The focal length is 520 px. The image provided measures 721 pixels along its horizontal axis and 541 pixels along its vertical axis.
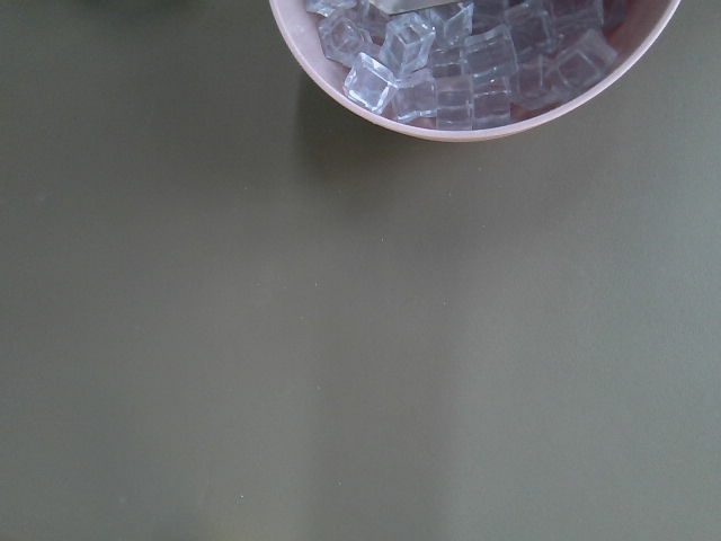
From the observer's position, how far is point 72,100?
385mm

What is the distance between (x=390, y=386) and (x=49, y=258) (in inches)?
10.65

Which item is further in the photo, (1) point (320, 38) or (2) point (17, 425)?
(2) point (17, 425)

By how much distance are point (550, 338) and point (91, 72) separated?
37.1 cm

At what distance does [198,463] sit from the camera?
364 millimetres

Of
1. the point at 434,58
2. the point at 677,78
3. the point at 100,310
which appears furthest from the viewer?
the point at 100,310

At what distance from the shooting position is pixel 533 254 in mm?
320

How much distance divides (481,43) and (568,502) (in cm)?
27.0

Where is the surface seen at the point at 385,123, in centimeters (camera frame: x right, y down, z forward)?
(1.1, -6.9, 24.6)

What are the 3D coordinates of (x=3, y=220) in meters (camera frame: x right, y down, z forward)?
(-0.274, -0.037, 0.397)

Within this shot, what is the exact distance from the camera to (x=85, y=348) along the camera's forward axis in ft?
1.254

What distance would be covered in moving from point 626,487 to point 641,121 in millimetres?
217

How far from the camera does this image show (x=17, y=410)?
39.4 centimetres

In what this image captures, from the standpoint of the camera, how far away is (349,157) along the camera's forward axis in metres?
0.343

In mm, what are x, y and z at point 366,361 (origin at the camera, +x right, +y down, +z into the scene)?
(3, 60, 340)

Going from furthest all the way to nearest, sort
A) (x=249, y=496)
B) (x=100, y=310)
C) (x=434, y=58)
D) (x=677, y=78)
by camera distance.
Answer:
1. (x=100, y=310)
2. (x=249, y=496)
3. (x=677, y=78)
4. (x=434, y=58)

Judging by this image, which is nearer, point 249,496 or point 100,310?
point 249,496

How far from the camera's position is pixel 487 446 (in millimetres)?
325

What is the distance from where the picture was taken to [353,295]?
0.342 metres

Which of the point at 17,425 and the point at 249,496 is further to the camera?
the point at 17,425

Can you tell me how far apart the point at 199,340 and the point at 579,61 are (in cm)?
28.9

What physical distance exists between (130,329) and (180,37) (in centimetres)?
21.1

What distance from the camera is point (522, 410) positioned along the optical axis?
0.321m
